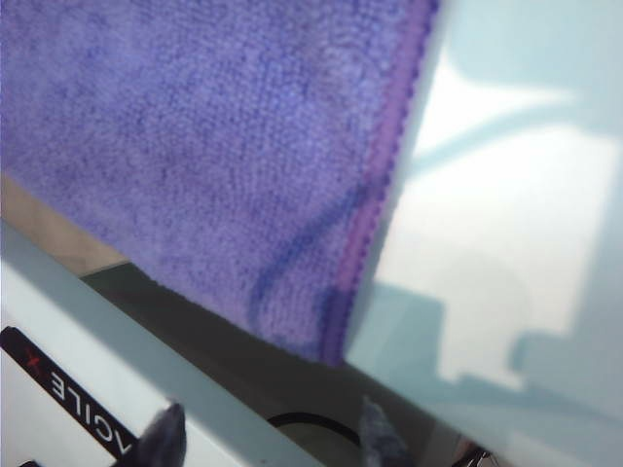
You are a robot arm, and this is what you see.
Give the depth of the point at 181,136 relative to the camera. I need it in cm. 11.1 cm
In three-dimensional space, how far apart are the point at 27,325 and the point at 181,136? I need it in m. 0.175 m
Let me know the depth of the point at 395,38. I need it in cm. 7.8 cm
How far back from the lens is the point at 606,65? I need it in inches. 2.5 in
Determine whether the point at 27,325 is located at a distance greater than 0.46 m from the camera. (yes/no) no
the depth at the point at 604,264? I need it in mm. 72 mm
